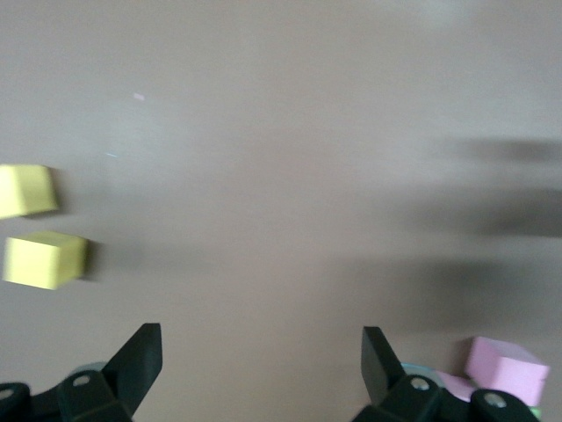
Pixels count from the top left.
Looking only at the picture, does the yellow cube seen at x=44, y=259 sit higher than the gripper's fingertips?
yep
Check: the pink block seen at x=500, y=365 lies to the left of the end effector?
nope
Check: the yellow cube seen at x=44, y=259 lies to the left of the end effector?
yep
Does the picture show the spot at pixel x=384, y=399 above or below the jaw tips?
below
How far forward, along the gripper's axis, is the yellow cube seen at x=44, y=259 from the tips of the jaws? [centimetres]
approximately 27.5 cm
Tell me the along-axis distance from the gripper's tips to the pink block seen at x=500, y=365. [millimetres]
approximately 276 mm
